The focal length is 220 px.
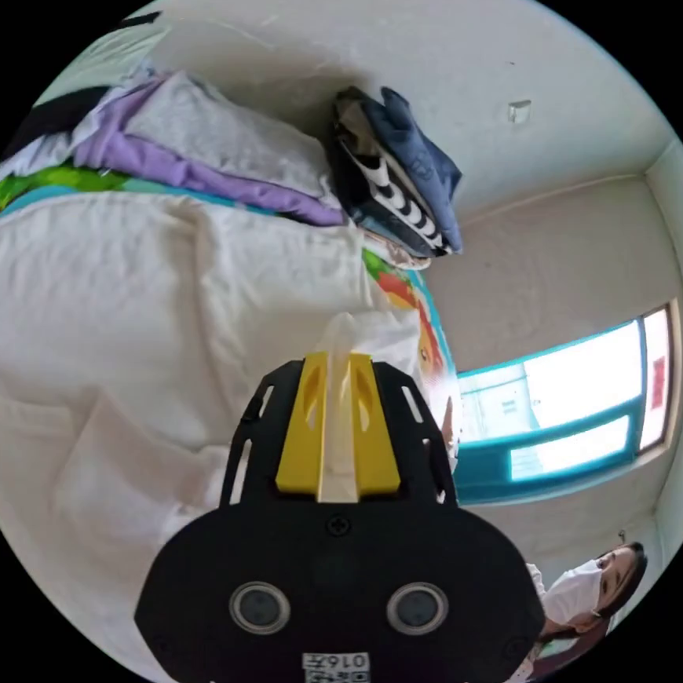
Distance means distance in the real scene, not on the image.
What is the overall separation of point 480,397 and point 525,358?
553mm

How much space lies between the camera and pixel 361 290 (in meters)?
0.380

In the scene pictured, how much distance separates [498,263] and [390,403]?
6.031 feet

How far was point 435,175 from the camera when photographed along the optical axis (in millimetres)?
343

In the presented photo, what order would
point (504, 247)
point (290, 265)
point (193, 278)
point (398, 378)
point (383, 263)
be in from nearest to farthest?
point (398, 378) < point (193, 278) < point (290, 265) < point (383, 263) < point (504, 247)

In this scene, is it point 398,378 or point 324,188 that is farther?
point 324,188

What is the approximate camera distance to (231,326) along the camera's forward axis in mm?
174

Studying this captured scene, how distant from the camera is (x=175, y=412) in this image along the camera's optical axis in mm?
123

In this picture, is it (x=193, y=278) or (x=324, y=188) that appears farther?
(x=324, y=188)

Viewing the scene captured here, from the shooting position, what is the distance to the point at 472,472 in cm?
176.7

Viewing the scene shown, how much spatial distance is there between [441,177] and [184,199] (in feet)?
2.084

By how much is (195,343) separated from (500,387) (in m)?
2.122

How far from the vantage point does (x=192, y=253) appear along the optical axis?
16.3 cm

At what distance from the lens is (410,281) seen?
2.398 ft

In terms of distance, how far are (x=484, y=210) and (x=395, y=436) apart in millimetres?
1862

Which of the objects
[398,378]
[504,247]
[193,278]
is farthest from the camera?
[504,247]

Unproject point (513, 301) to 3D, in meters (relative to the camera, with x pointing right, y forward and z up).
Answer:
(1.286, 1.344, 0.310)

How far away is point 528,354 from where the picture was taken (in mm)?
1333

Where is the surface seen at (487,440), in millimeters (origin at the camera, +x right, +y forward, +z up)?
(1389, 1700, -933)

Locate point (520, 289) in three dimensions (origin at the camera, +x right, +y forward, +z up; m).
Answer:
(1.327, 1.304, 0.404)

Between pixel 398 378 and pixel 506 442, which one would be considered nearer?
pixel 398 378

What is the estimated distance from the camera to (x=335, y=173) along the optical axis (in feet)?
1.209

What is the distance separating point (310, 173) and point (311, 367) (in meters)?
0.351
